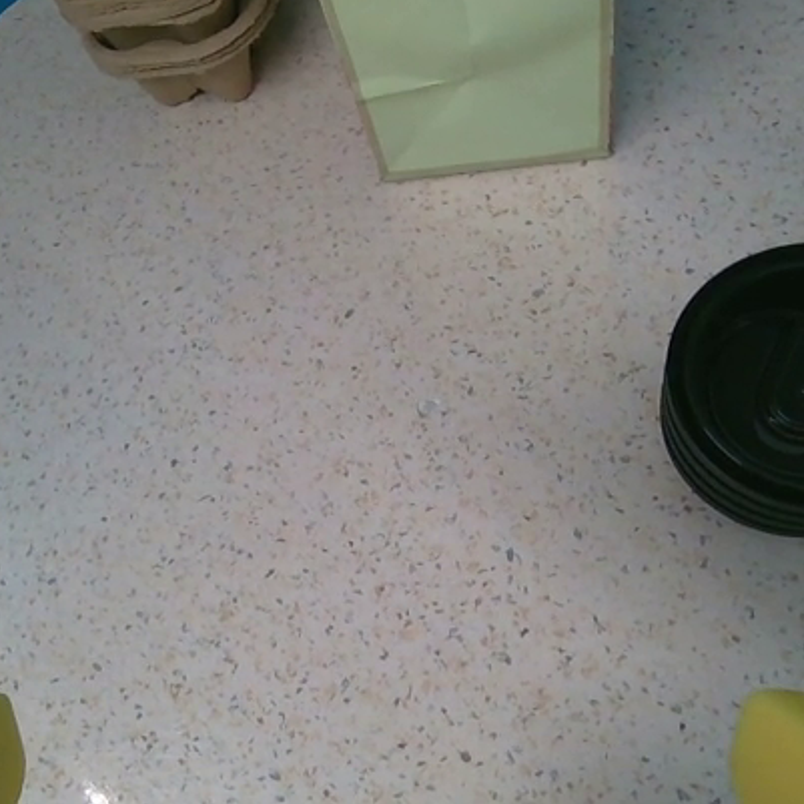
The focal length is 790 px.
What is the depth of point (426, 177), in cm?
38.6
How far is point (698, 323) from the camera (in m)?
0.255
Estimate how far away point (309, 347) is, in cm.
36.2
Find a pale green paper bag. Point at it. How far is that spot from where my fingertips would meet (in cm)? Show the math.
Where the fingertips would meet: at (373, 730), depth ≈ 9.3 cm
Pale green paper bag: at (476, 49), depth ≈ 31.6 cm
Ahead = object depth - fingertip depth = 31.6 - 9.3 = 22.3 cm
Right of the fingertips ≈ 4.5 cm
Down from the fingertips ≈ -19.3 cm
Straight-line distance = √(ahead² + right² + down²) = √(22.3² + 4.5² + (-19.3)²) = 29.8 cm
